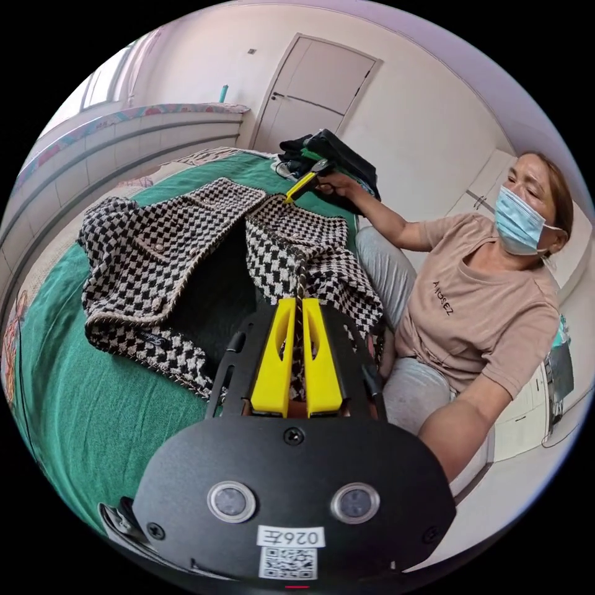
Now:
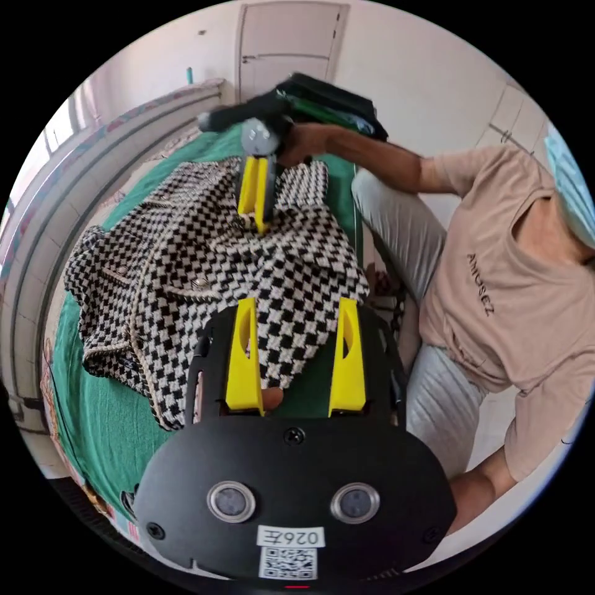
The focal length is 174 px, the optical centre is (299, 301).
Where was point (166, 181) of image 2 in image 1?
[206, 187]
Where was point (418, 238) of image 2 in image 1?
[400, 282]
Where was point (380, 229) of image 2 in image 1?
[373, 273]
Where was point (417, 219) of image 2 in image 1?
[400, 268]
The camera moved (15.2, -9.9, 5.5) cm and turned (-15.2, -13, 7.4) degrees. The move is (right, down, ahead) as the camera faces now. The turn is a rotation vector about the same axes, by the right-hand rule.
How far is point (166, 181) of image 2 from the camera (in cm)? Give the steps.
Match in image 1: (206, 187)
Lens distortion: too large to triangulate
Estimated depth ≈ 37.9 cm
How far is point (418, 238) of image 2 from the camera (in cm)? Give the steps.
Match in image 1: (400, 282)
Lens distortion: too large to triangulate
Estimated depth ≈ 39.7 cm
